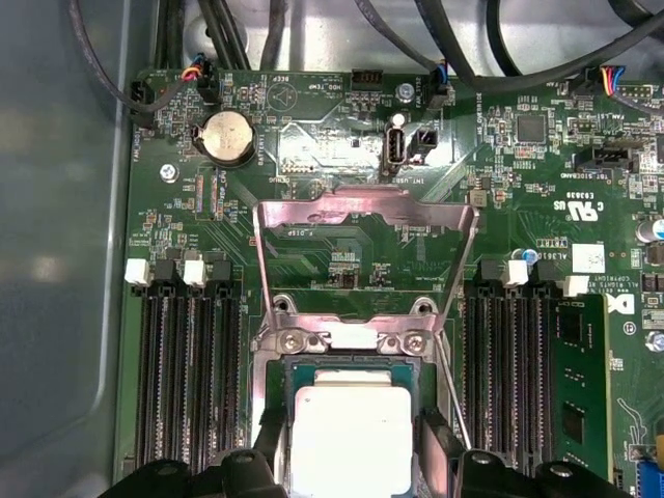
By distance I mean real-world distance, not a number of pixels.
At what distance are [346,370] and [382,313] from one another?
25 millimetres

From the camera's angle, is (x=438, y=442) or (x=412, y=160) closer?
(x=438, y=442)

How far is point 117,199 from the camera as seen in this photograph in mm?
159

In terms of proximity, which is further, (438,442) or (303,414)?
(303,414)

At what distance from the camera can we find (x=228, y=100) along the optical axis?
0.168m

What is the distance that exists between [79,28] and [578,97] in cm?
18.7

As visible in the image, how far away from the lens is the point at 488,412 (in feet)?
0.511

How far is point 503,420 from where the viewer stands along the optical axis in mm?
155

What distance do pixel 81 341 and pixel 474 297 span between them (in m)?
0.143

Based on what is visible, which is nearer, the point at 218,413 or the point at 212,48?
the point at 218,413

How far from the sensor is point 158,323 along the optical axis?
0.515 feet

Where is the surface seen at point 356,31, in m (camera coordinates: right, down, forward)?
(0.012, -0.100, 0.185)

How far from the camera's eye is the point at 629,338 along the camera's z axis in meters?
0.161

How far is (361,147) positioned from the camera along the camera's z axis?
16.7 centimetres

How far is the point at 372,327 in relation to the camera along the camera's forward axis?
0.154 meters

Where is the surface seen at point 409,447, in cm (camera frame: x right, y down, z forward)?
(2.9, 7.1, 14.9)

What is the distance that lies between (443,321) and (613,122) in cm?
11.1

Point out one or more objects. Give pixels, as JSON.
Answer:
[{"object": "cpu cover", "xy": [363, 201]}]
